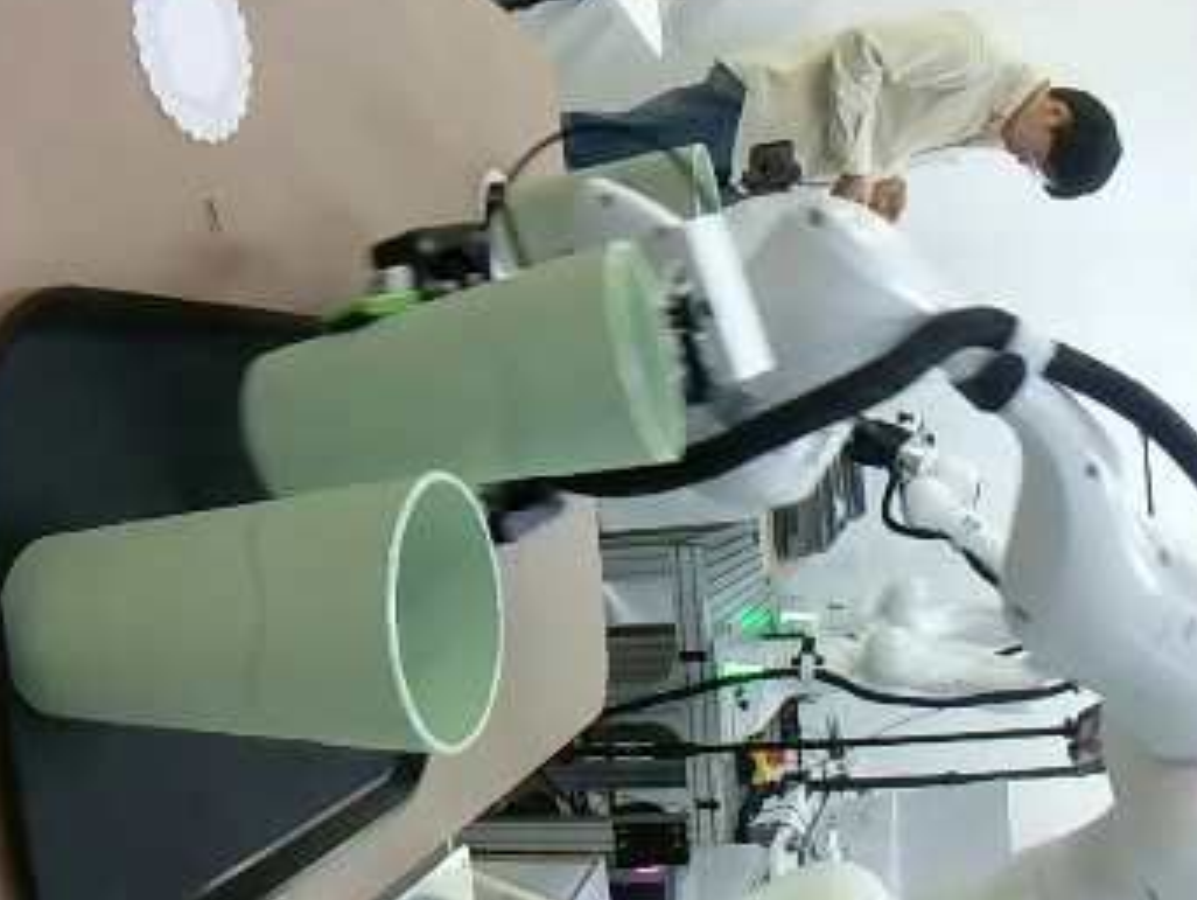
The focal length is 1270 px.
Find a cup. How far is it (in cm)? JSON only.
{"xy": [337, 618], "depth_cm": 35.3}
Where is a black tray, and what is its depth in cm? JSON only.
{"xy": [159, 835], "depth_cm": 50.5}
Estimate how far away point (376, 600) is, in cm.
34.8
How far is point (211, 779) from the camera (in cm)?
54.8
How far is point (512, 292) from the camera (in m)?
0.48
